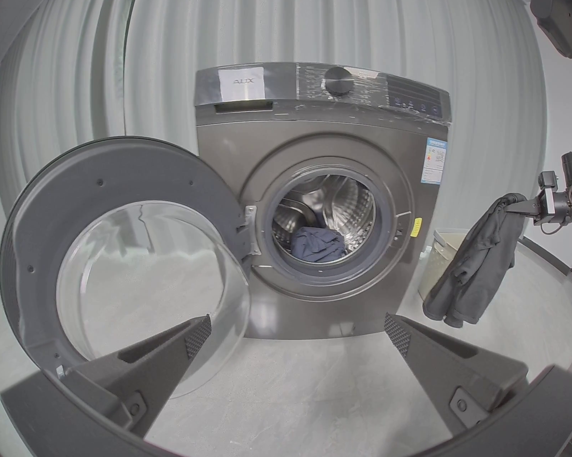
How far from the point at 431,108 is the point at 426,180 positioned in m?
0.173

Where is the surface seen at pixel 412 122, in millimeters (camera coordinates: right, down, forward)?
(276, -233, 321)

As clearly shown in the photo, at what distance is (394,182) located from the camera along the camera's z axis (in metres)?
0.391

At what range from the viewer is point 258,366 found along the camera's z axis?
55.3cm

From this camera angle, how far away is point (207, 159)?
0.374 meters

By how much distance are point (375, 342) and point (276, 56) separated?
129.6 centimetres

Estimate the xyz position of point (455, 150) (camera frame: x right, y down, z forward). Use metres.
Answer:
(1.064, -0.488, 0.850)

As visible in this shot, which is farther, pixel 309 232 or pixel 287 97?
pixel 309 232

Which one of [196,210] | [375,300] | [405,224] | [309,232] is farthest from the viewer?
[309,232]

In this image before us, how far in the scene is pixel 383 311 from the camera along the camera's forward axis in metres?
0.570

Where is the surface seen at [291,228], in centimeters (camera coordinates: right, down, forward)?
(2.3, -0.1, 74.3)

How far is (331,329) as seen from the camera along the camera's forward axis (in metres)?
0.605

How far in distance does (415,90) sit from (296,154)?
31.1cm

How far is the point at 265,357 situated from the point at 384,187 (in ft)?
2.169

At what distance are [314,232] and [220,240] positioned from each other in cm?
38.6

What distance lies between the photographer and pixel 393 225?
0.441 m

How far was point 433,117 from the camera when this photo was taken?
30.3 cm

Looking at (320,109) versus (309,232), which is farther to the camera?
(309,232)

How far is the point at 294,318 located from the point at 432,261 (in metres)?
0.674

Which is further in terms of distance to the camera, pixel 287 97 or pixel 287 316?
pixel 287 316

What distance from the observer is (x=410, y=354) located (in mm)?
68

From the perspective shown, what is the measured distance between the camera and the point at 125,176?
17.9cm

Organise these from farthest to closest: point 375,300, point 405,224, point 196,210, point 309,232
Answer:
point 309,232 > point 375,300 > point 405,224 > point 196,210
